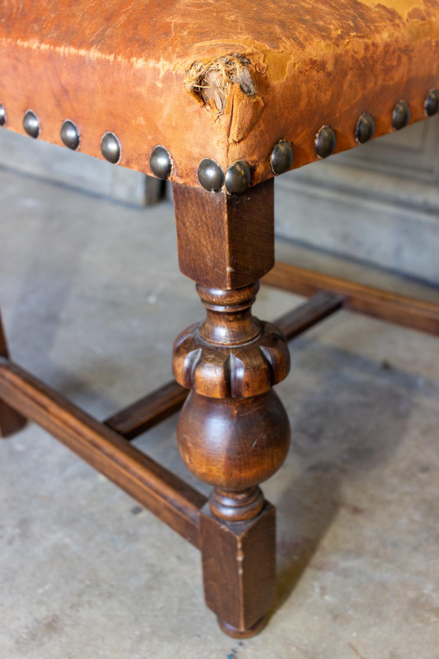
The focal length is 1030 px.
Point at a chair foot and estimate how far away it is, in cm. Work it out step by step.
Position in the image: (245, 632)
Edge pixels: (221, 630), (265, 625)
Apparent size = sqrt((265 - 221)**2 + (630 - 625)**2) = 44 px
Physical size ~ 4.1 cm
Distance = focal length * physical size / apparent size = 1030 * 4.1 / 44 = 96.0 cm
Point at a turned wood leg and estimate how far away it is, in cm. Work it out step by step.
Position in the image: (232, 399)
Edge pixels: (222, 195), (242, 636)
Apparent size = sqrt((242 - 222)**2 + (636 - 195)**2) = 441 px
Physical size ~ 37.2 cm
Distance = focal length * physical size / apparent size = 1030 * 37.2 / 441 = 86.9 cm
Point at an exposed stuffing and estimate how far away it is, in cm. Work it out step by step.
Position in the image: (219, 80)
Edge pixels: (189, 90), (248, 70)
Apparent size = sqrt((248 - 189)**2 + (90 - 70)**2) = 62 px
Physical size ~ 4.4 cm
Distance = focal length * physical size / apparent size = 1030 * 4.4 / 62 = 73.1 cm
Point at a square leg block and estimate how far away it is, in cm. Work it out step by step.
Position in the image: (239, 566)
Edge pixels: (238, 522), (240, 630)
Apparent size = sqrt((240 - 238)**2 + (630 - 522)**2) = 108 px
Physical size ~ 9.8 cm
Distance = focal length * physical size / apparent size = 1030 * 9.8 / 108 = 93.5 cm
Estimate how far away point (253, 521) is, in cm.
91.5
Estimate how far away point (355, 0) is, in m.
0.856
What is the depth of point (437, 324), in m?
1.323
